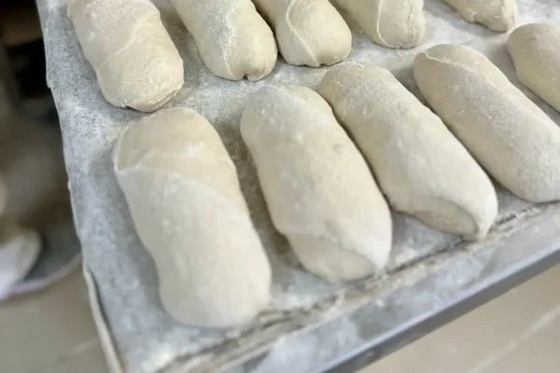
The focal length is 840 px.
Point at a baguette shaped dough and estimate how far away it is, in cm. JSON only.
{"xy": [192, 218], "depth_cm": 65.0}
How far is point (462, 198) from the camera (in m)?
0.679
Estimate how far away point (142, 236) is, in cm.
66.8
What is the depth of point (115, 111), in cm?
77.3
